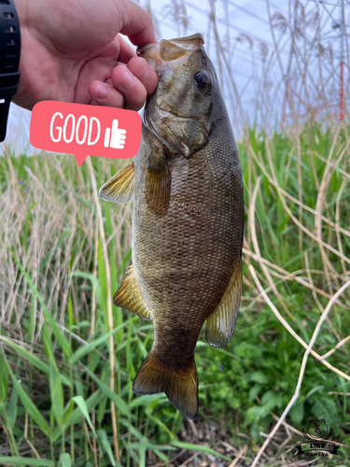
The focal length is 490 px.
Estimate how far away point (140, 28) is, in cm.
59.4
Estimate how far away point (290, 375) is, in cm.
87.9
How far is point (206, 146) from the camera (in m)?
0.539
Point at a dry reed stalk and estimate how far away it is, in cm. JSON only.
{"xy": [110, 307], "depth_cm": 74.4}
